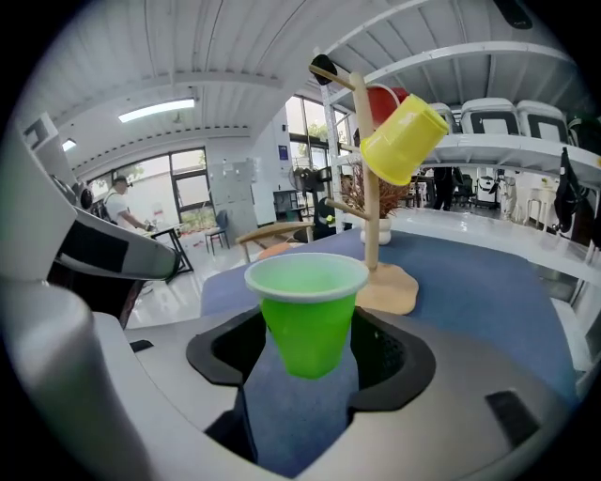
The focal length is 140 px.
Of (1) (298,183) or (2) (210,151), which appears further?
(1) (298,183)

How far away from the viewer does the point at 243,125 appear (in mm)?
2809

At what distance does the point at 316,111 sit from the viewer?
4.33m

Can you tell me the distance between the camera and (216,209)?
2733 mm

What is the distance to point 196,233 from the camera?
8.600 feet

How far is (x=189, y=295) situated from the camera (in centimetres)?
131.8

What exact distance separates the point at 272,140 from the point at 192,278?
3.85 meters

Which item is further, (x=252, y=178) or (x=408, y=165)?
(x=252, y=178)

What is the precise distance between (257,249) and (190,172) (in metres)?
2.68

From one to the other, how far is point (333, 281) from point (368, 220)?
0.432 feet

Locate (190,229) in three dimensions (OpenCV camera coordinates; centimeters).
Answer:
(-290.8, -23.9, 289.2)

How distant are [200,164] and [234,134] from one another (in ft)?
3.69

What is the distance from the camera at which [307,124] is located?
13.835 ft

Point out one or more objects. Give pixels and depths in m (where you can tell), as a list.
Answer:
- mug tree (371, 217): 0.188 m
- red cup (381, 99)
- green cup (307, 309): 0.057 m
- yellow cup (401, 141): 0.100 m

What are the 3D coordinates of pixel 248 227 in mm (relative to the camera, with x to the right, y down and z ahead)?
(-1425, -276, 3210)

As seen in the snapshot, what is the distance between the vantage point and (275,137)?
11.423 ft

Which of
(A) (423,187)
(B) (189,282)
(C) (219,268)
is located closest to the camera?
(B) (189,282)

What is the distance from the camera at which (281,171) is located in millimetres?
3767
